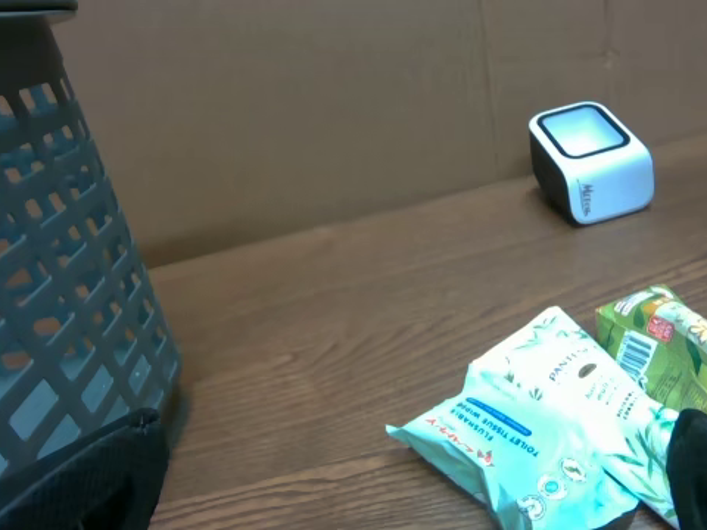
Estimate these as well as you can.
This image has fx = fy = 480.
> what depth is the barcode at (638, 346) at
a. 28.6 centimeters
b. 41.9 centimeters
a
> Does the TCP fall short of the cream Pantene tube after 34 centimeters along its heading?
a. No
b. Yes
a
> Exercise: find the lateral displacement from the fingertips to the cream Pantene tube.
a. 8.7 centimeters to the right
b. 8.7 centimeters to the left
a
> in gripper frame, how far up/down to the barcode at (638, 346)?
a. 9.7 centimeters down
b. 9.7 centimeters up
a
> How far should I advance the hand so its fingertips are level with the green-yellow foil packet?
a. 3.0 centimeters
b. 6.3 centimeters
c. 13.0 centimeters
c
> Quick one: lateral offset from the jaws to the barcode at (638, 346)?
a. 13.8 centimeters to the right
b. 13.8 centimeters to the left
a
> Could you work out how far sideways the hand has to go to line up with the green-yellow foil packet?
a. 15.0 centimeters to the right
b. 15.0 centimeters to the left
a
